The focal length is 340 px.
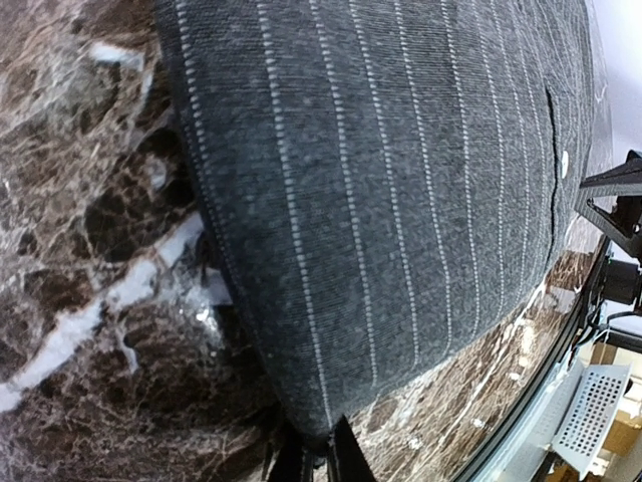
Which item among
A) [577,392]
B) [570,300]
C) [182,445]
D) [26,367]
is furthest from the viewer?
[577,392]

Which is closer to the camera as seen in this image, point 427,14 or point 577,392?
point 427,14

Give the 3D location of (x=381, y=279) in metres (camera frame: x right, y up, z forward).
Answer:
(0.018, -0.009, 0.086)

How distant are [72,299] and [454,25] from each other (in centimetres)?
12.5

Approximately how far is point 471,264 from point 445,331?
0.078 feet

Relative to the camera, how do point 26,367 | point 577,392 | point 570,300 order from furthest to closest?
point 577,392 → point 570,300 → point 26,367

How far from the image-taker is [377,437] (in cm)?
12.0

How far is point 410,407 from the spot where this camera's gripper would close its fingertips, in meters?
0.056

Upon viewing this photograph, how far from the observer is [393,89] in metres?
0.078

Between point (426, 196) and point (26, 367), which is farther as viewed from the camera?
point (426, 196)

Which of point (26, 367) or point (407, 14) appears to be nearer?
point (26, 367)

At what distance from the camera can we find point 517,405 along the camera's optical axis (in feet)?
0.781

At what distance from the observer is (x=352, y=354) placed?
0.086 meters

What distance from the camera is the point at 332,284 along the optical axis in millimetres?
78

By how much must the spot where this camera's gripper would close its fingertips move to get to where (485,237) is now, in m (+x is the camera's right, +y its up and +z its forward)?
(0.056, 0.056, 0.014)

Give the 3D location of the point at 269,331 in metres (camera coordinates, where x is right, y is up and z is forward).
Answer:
(-0.010, -0.020, 0.076)

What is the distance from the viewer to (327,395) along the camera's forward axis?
0.085 meters

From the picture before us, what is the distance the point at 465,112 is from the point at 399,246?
0.156 feet

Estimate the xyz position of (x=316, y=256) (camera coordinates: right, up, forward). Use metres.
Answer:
(0.001, -0.003, 0.075)

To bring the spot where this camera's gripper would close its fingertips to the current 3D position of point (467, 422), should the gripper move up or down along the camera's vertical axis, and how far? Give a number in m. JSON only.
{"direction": "down", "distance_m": 0.055}

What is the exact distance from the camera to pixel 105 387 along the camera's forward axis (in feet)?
0.200

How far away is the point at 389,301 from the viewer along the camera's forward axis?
8.9cm

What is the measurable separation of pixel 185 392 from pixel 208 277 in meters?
0.029

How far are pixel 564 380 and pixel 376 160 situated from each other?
1.639ft

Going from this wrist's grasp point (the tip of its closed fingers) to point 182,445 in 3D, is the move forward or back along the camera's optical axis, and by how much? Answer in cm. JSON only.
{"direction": "back", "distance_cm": 1.9}

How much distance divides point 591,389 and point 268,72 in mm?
800

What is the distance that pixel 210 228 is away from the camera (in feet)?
0.224
